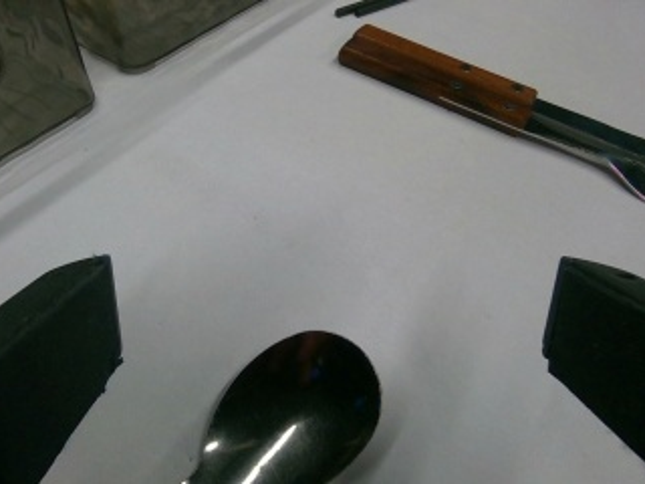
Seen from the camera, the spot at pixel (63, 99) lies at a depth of 17.7 cm.
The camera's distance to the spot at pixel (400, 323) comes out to 14.7 cm.
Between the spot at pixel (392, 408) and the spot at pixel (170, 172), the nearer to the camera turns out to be the spot at pixel (392, 408).
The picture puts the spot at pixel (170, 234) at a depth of 15.7 cm.
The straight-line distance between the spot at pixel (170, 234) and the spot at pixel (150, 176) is 3.2 cm.
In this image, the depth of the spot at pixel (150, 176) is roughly 17.3 cm.
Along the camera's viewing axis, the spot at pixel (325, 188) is 17.9 cm out.
